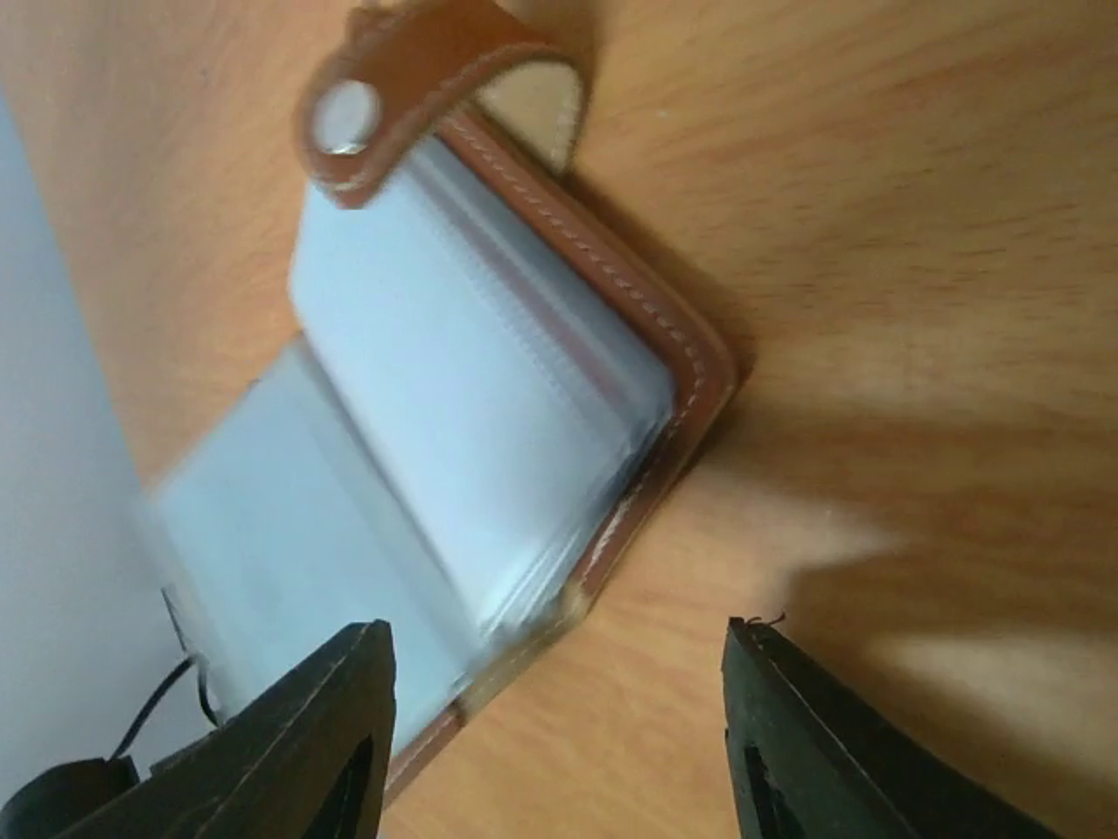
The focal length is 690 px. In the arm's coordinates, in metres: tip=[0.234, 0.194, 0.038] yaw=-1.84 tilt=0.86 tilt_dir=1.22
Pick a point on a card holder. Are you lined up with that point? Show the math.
Card holder: pixel (456, 70)
Spot straight below the gripper: (677, 585)
Offset right in the picture ≈ -0.022 m
Offset up in the picture ≈ 0.075 m
Picture right, in the arm's axes = (cos(yaw), sin(yaw)) = (cos(-1.84), sin(-1.84)) = (-0.266, -0.964)
Picture up, in the arm's axes = (-sin(yaw), cos(yaw)) = (0.964, -0.266)
Move = offset right × picture right + offset up × picture up = -0.022 × (-0.266, -0.964) + 0.075 × (0.964, -0.266) = (0.078, 0.001) m
Target = tip + move = (0.234, 0.194) + (0.078, 0.001) = (0.312, 0.195) m
Length of the move = √(0.078² + 0.001²) = 0.078 m
Lined up (within 0.02 m)? 0.078 ≥ 0.02, so no
